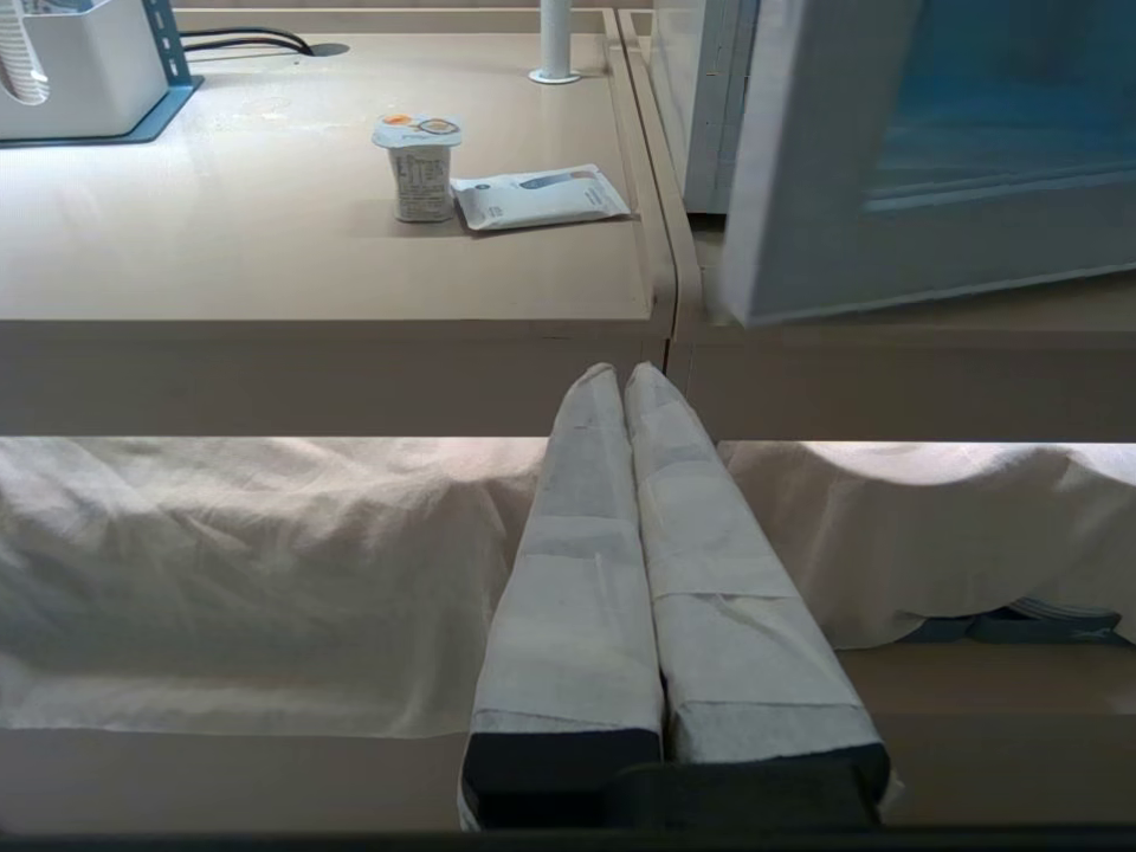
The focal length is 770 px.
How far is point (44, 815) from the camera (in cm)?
95.9
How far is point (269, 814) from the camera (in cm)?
94.8
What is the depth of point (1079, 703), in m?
0.82
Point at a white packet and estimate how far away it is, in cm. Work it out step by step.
Location: (557, 197)
Edge pixels: (460, 206), (616, 189)
Size in pixels = sqrt((616 - 460)**2 + (206 - 189)**2) = 157 px
Actual size ~ 12.1 cm
Distance = focal length * actual size / size in pixels = 770 * 12.1 / 157 = 59.3 cm
